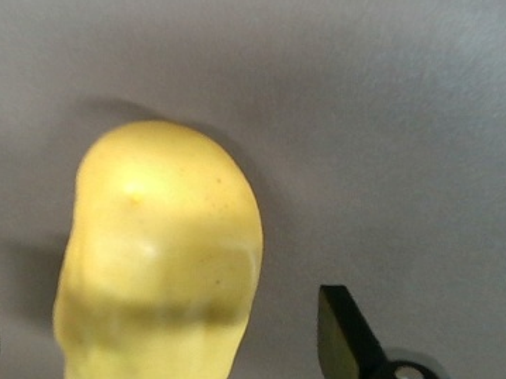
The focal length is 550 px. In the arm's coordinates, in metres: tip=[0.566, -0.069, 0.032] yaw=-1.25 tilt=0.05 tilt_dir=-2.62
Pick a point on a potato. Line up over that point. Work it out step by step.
Potato: pixel (157, 274)
Going straight down, the gripper lands at: (158, 322)
Offset right in the image ≈ 0.001 m
Offset up in the image ≈ 0.026 m
Image right, in the arm's axes = (cos(yaw), sin(yaw)) = (cos(-1.25), sin(-1.25)) = (0.315, -0.949)
Image up, in the arm's axes = (-sin(yaw), cos(yaw)) = (0.949, 0.315)
Move = offset right · image right + offset up · image up = 0.001 · (0.315, -0.949) + 0.026 · (0.949, 0.315) = (0.025, 0.007) m
Target = tip + move = (0.566, -0.069) + (0.025, 0.007) = (0.591, -0.062) m
Distance to move = √(0.025² + 0.007²) = 0.026 m
Lined up before moving (within 0.02 m)? 0.026 ≥ 0.02, so no
